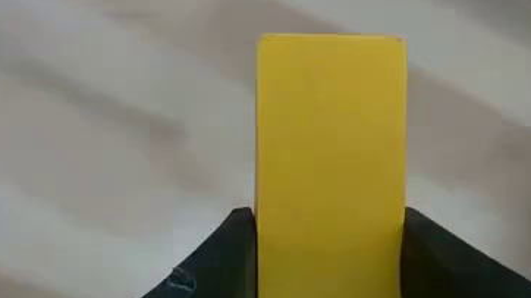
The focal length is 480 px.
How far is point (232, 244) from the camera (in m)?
0.085
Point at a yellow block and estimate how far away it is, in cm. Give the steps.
Pixel: (330, 77)
Opposite edges: (255, 198), (404, 200)
Size in pixels = √((404 - 255)² + (200 - 198)²) = 149 px
Actual size ≈ 2.9 cm
Depth = focal length × actual size / size in pixels = 480 × 2.9 / 149 = 9.3 cm
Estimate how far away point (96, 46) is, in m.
0.211
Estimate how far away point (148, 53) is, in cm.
21.1
